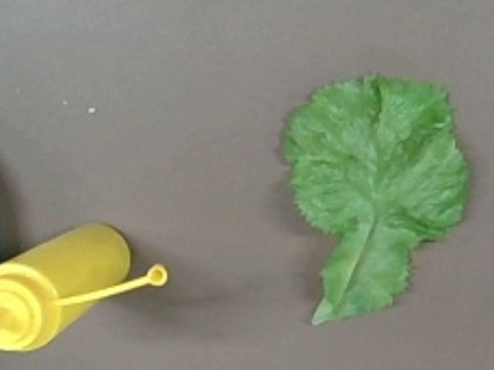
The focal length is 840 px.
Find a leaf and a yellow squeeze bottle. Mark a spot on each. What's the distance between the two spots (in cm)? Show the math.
Leaf: pixel (382, 176), depth ≈ 53.8 cm
Yellow squeeze bottle: pixel (40, 291), depth ≈ 43.3 cm
Offset in the image plane ≈ 19.7 cm
Depth offset = 53.8 - 43.3 = 10.5 cm
Distance = √(offset in the image plane² + depth offset²) = √(19.7² + 10.5²) = 22.3 cm
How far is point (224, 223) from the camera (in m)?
0.564
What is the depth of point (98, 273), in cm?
50.3
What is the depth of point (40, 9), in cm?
54.3
